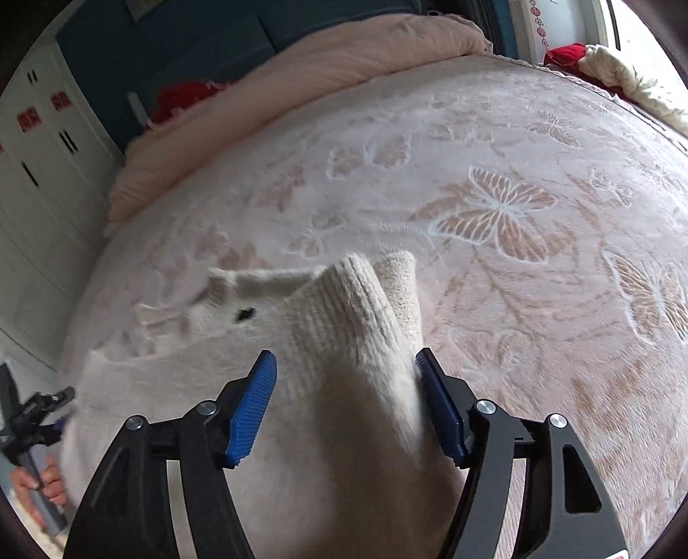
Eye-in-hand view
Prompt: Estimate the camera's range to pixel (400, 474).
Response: 8.7 centimeters

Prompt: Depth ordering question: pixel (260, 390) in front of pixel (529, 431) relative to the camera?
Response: no

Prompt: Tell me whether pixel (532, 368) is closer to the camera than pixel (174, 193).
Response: yes

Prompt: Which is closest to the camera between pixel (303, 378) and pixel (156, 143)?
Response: pixel (303, 378)

